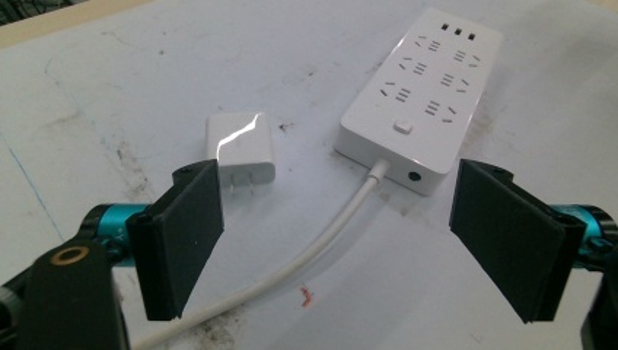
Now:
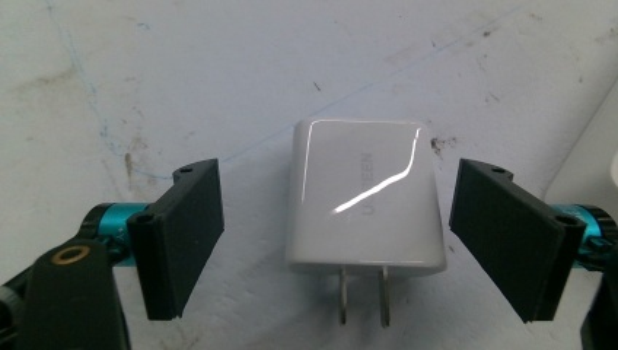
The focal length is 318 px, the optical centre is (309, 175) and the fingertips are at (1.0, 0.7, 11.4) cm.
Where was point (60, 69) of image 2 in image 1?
[70, 113]
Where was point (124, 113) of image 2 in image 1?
[113, 131]
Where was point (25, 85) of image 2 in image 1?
[50, 123]
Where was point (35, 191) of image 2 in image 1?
[67, 173]
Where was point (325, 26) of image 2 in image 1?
[224, 78]
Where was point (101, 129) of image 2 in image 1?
[101, 140]
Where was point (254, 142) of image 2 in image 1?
[187, 137]
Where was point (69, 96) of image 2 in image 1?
[78, 127]
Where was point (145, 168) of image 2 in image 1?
[129, 155]
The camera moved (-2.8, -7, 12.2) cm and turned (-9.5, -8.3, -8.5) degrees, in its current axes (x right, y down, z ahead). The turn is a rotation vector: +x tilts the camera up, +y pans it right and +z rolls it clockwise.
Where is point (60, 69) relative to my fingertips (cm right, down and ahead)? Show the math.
In image 1: (70, 113)
Lens distortion: small
Corrected for the turn = (70, 113) rotated by (9.5, 8.3, 8.5) degrees = (140, 34)
Parallax in x = 140 - 60 = 80 px
Pixels from centre = 140 - 309 = -169 px
Depth = (focal length · move right - pixels from centre · move ahead) / parallax = (318 · (-2.8) - (-169) · 12.2) / 80 = (-890.4 - (-2061.8)) / 80 = 1171.4 / 80 = 14.6 cm
Right of the camera ≈ -11.6 cm
Down from the camera ≈ -4.9 cm
Offset = (right, down, depth) - fingertips = (-11.6, -4.9, 14.6) - (1.0, 0.7, 11.4) = (-12.6, -5.6, 3.2) cm
Between the fingers? no
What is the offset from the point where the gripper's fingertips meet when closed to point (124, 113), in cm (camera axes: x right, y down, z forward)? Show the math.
In image 1: (113, 131)
Lens distortion: small
Corrected for the turn = (113, 131) rotated by (9.5, 8.3, 8.5) degrees = (177, 56)
Parallax in y = 56 - 113 = -57 px
Pixels from centre = 56 - 175 = -119 px
Depth = (focal length · move down - pixels from centre · move ahead) / parallax = (318 · (-7) - (-119) · 12.2) / (-57) = (-2226 - (-1451.8)) / (-57) = -774.2 / (-57) = 13.6 cm
Right of the camera = (x - centre x) · depth / focal length = (124 - 309) · 13.6 / 318 = -7.9 cm
Down from the camera = (y - centre y) · depth / focal length = (113 - 175) · 13.6 / 318 = -2.7 cm
Offset = (right, down, depth) - fingertips = (-7.9, -2.7, 13.6) - (1.0, 0.7, 11.4) = (-8.9, -3.4, 2.2) cm
Between the fingers? no
